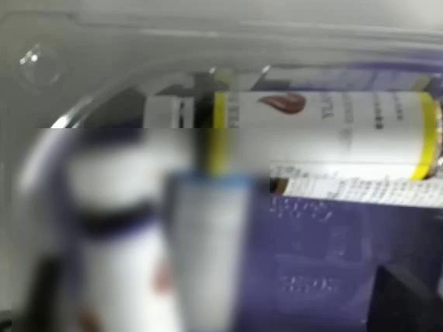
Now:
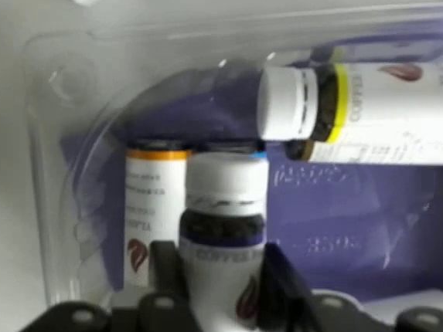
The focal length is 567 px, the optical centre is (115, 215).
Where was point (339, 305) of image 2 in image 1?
on the gripper
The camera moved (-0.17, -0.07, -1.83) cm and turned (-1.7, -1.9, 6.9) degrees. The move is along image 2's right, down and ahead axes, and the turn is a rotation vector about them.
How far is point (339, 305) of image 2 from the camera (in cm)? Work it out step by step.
In image 1: it moves with the camera, so can't triangulate
Depth by eye ≈ 12.8 cm
